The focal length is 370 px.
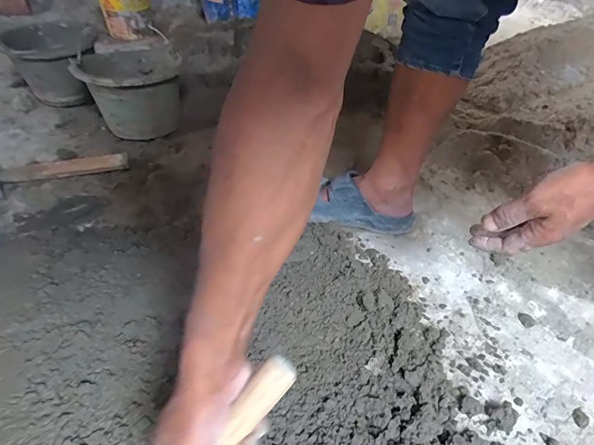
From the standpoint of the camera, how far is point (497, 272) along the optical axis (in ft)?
2.069

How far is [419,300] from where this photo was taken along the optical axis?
23.29 inches

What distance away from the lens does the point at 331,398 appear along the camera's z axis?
448 millimetres

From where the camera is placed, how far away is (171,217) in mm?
732

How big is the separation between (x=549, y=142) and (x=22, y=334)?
101.7cm

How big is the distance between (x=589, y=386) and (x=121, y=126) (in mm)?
980

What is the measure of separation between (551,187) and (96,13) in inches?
74.17

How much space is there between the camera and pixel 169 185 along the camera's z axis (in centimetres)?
80.2

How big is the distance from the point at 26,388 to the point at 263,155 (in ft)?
1.371

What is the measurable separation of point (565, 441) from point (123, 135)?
985mm

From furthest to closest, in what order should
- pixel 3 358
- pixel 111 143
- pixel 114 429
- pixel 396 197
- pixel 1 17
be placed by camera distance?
pixel 1 17, pixel 111 143, pixel 396 197, pixel 3 358, pixel 114 429

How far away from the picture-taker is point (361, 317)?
1.774 ft

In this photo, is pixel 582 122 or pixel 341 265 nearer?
pixel 341 265

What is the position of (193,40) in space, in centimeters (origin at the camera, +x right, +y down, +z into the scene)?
(-34.6, -61.7, 130.3)

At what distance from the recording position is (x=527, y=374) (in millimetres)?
492

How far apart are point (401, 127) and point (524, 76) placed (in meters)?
0.663

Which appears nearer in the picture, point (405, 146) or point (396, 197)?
point (405, 146)

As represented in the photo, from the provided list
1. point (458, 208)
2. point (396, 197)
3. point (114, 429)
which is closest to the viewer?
point (114, 429)

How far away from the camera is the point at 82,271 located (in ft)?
1.886

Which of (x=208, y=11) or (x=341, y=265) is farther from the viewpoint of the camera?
(x=208, y=11)

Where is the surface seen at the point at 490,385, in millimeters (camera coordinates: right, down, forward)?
(258, 217, 480)

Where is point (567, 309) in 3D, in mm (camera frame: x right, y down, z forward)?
(437, 140, 572)

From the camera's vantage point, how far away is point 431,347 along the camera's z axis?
51.7 centimetres
